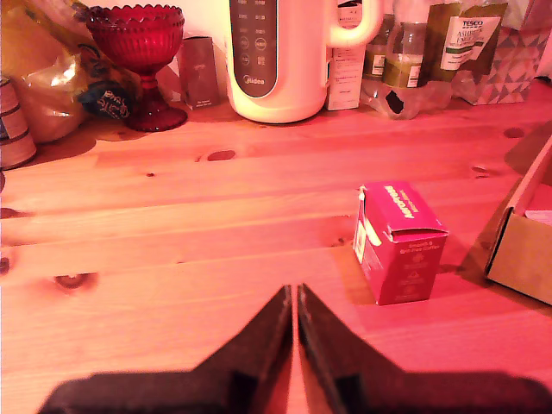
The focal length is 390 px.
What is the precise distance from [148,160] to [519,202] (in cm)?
42.9

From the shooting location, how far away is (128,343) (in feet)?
0.95

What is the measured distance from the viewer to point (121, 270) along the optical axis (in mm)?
353

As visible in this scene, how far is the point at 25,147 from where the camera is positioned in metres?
0.51

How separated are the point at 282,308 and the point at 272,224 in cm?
29.8

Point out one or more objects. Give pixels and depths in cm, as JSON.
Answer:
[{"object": "pouch", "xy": [465, 34], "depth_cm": 57.2}, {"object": "kettle", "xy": [277, 53], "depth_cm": 54.8}]

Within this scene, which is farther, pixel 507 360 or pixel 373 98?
pixel 373 98

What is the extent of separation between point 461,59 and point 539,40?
0.494 ft

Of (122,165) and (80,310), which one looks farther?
(122,165)

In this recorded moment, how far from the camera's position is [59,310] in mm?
316

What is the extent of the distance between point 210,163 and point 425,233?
32.3 centimetres

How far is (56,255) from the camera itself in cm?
37.1

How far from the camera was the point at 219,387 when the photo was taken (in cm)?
5.5

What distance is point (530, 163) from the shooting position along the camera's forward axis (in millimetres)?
499

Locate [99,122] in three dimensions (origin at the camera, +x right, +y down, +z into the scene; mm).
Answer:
(-289, -142, 632)

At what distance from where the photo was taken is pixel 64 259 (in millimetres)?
366

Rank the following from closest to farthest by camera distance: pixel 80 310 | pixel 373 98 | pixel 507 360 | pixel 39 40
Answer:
1. pixel 507 360
2. pixel 80 310
3. pixel 39 40
4. pixel 373 98

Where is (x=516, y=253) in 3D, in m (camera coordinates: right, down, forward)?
(0.182, 0.033, 0.299)
